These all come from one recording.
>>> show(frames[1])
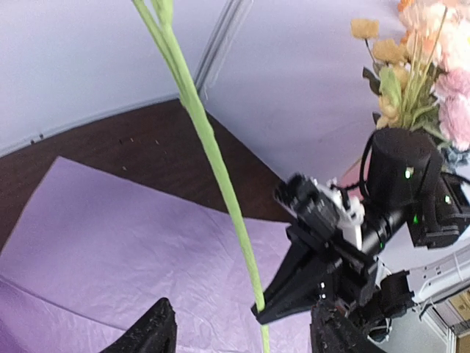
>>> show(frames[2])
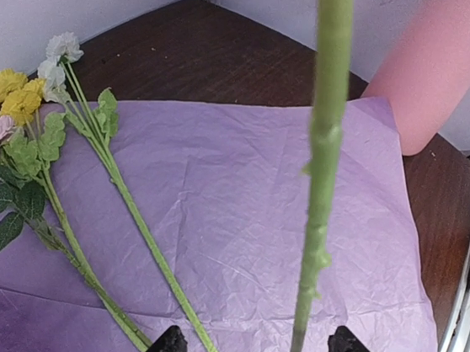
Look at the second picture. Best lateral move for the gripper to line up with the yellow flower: left.
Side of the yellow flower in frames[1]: right.
